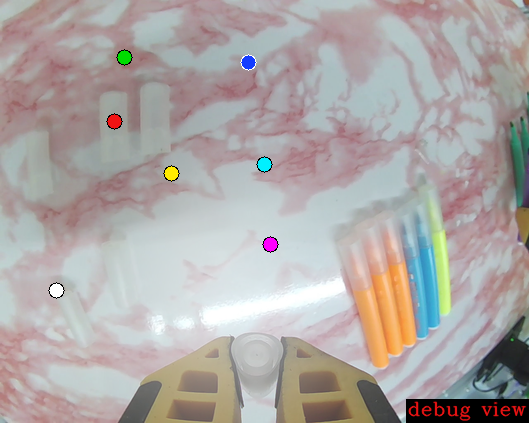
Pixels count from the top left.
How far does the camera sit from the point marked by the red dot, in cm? 12.7
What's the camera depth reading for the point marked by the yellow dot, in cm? 14.1
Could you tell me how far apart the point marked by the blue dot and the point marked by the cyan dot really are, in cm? 6.0
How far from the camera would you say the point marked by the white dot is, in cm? 13.4
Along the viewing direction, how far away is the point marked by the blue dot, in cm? 13.9
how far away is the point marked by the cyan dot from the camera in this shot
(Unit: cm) 15.2
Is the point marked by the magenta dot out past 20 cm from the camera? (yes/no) no
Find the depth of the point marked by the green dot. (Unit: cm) 12.2
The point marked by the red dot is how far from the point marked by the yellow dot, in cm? 4.3
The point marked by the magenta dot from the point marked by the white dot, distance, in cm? 14.0
